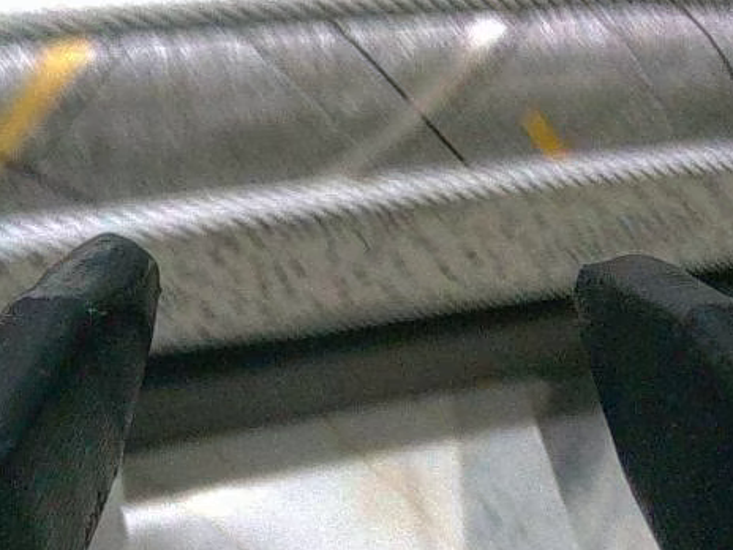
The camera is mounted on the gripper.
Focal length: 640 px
Of pixel (635, 286) and pixel (92, 29), the one with the larger depth is pixel (92, 29).
The estimated distance from pixel (92, 29) to pixel (402, 263) is 18.2 centimeters.
The depth of pixel (394, 223) exceeds that of pixel (124, 51) by 9.1 centimeters.
Depth comparison of pixel (373, 274) and pixel (522, 182): the farther is pixel (373, 274).
The actual distance between pixel (635, 286) and pixel (522, 182) is close to 19.7 centimeters.
The estimated depth of pixel (402, 263) from the camera is 32.1 centimeters.
